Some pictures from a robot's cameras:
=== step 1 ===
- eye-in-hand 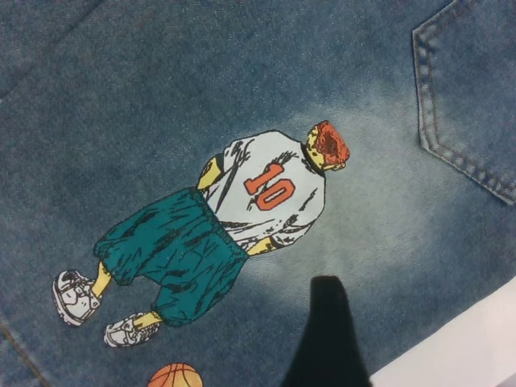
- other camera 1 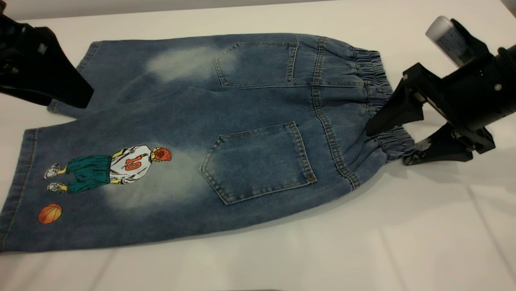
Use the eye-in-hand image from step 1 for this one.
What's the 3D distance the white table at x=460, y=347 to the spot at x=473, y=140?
0.105 m
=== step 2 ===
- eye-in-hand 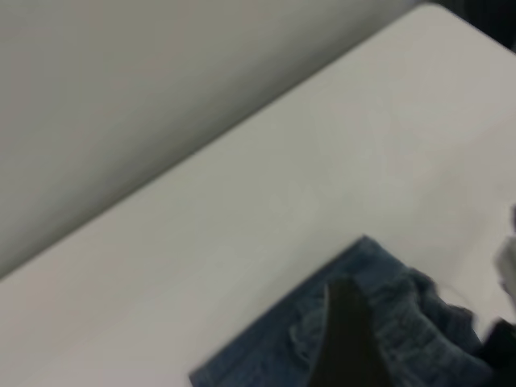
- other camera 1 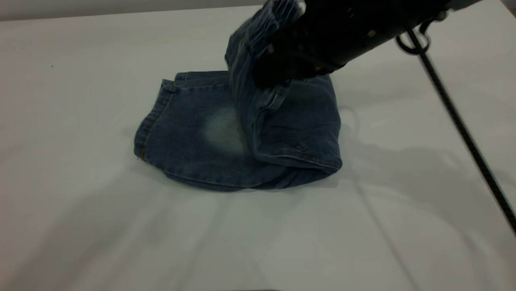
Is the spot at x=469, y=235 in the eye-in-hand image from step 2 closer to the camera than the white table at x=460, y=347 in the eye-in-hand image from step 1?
No
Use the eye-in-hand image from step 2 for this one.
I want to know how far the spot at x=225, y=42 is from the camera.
0.519 m
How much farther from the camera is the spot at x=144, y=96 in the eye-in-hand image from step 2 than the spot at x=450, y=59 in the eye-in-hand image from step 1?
0.249 m
